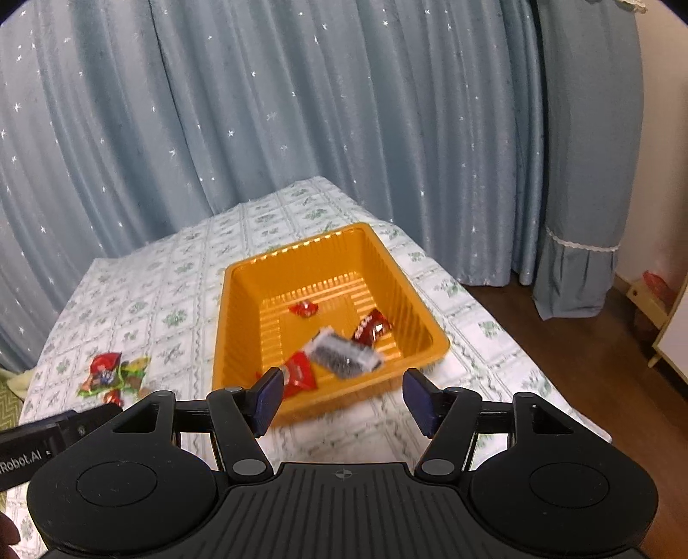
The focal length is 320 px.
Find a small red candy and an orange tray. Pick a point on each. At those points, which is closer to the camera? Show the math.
Small red candy: pixel (304, 309), depth: about 41.2 cm
Orange tray: pixel (342, 270), depth: about 46.9 cm
Comparison: 41.2 < 46.9
Closer: small red candy
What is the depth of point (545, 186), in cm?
106.4
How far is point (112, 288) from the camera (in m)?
0.650
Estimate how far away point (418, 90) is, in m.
0.843
